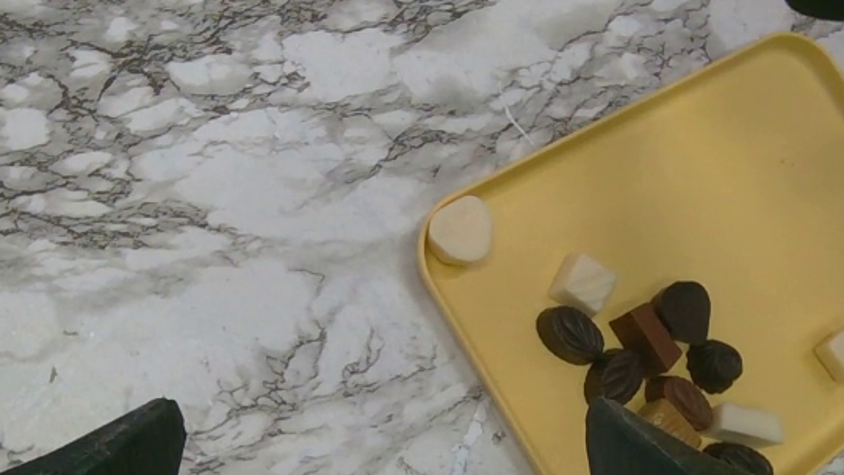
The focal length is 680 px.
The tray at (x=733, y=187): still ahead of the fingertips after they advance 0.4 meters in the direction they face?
No
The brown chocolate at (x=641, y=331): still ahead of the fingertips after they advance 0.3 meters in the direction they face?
No
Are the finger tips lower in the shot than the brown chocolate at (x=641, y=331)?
Yes.
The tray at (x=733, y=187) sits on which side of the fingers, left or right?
Right, as far as I can tell.
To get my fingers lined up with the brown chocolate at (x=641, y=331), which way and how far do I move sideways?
My estimate is 0.122 meters to the right.
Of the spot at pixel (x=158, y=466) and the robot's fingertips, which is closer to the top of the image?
The robot's fingertips are closer to the top edge than the spot at pixel (x=158, y=466).
